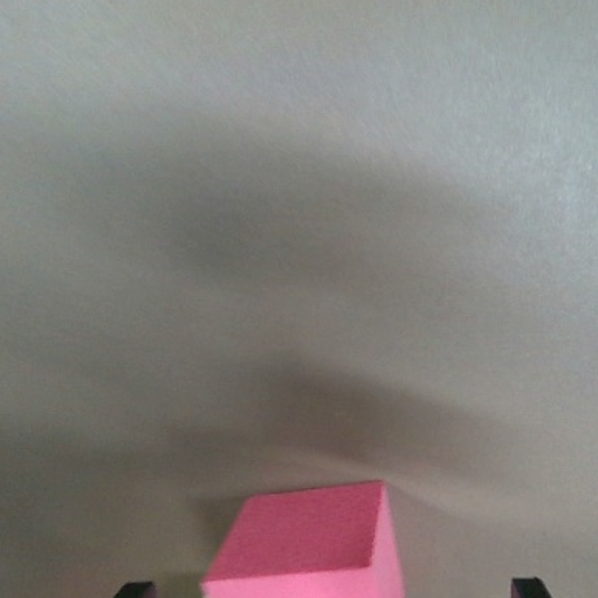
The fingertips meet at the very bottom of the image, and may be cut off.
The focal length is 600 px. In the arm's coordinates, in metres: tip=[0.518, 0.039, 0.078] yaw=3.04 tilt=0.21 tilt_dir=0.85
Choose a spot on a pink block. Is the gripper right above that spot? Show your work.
Pink block: at (304, 578)
Spot straight below the gripper: (372, 459)
Offset right in the picture ≈ -0.016 m
Offset up in the picture ≈ -0.017 m
Picture right, in the arm's axes = (cos(yaw), sin(yaw)) = (cos(3.04), sin(3.04)) = (-0.995, 0.101)
Picture up, in the arm's axes = (-sin(yaw), cos(yaw)) = (-0.101, -0.995)
Move = offset right · picture right + offset up · picture up = -0.016 · (-0.995, 0.101) + (-0.017) · (-0.101, -0.995) = (0.018, 0.015) m
Goal = tip + move = (0.518, 0.039) + (0.018, 0.015) = (0.536, 0.054) m
Distance to move = √(0.018² + 0.015²) = 0.023 m
Lined up (within 0.02 m)? 0.023 ≥ 0.02, so no
